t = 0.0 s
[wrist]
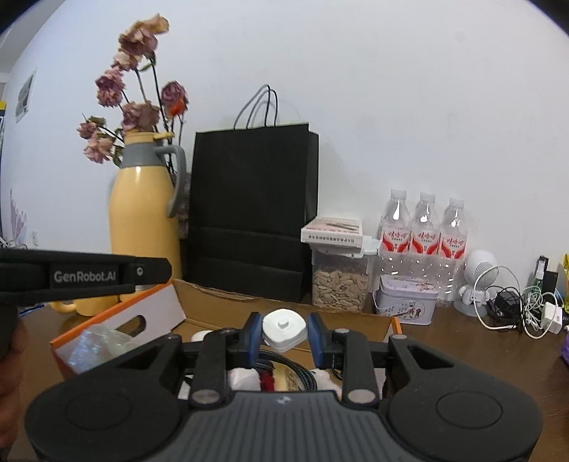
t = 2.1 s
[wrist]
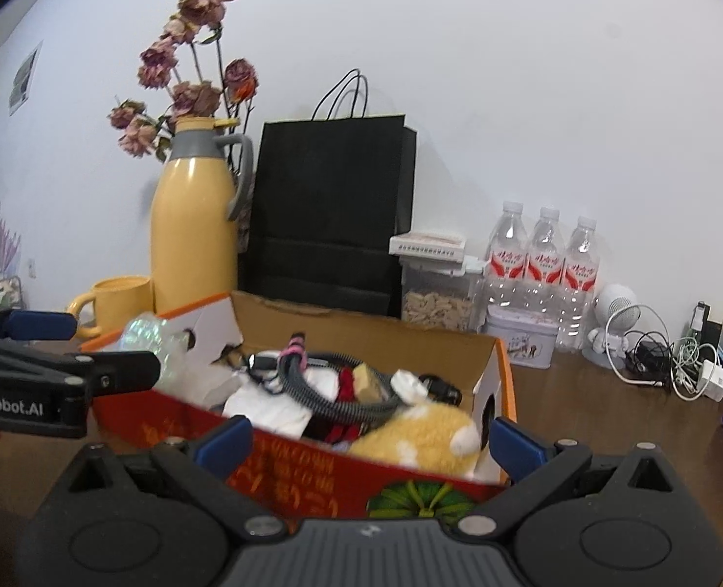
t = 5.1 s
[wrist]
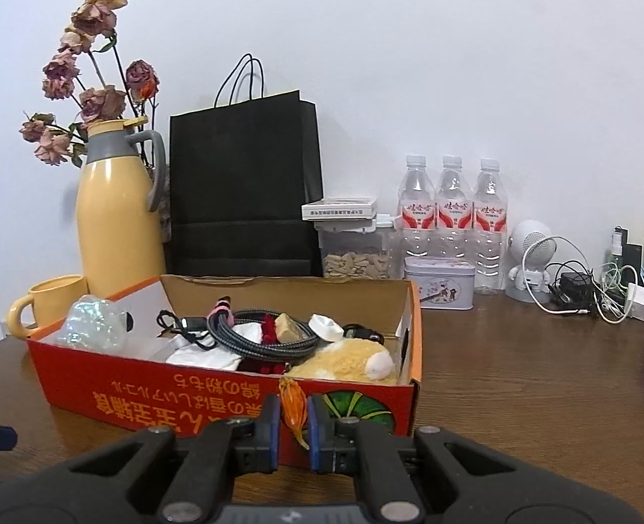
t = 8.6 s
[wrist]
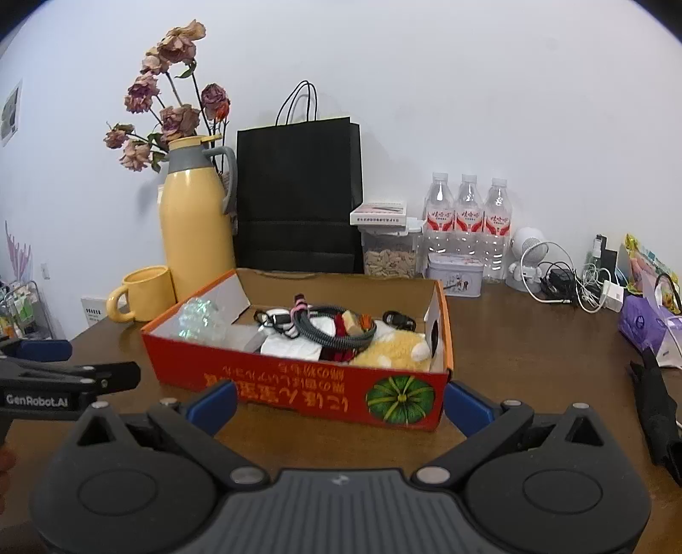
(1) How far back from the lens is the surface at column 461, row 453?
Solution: 6.3 cm
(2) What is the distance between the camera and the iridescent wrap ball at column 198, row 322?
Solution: 30.1 cm
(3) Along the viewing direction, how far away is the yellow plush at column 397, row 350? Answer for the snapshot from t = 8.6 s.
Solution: 30.4 cm
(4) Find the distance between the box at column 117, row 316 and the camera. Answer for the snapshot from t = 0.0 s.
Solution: 27.5 cm
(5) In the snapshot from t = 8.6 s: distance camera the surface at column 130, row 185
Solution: 78.3 cm
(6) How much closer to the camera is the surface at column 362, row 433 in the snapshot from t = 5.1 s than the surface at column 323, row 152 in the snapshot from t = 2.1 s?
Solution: 44.8 cm
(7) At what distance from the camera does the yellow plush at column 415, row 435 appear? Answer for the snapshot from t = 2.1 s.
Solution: 20.5 cm
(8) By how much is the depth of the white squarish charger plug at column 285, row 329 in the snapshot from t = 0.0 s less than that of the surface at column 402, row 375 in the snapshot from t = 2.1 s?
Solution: 12.1 cm
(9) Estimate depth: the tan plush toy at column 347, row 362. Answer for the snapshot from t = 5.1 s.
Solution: 24.6 cm
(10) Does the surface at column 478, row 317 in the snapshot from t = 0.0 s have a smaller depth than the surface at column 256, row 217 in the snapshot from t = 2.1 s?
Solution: yep
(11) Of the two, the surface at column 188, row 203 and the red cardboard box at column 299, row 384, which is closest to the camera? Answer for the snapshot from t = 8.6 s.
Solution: the red cardboard box at column 299, row 384
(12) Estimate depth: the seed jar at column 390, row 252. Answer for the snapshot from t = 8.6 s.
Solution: 57.6 cm
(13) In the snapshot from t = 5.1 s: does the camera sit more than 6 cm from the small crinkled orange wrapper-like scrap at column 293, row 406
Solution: yep
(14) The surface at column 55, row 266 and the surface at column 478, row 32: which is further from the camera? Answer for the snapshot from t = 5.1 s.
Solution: the surface at column 55, row 266
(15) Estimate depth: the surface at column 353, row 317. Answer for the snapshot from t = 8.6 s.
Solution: 34.1 cm
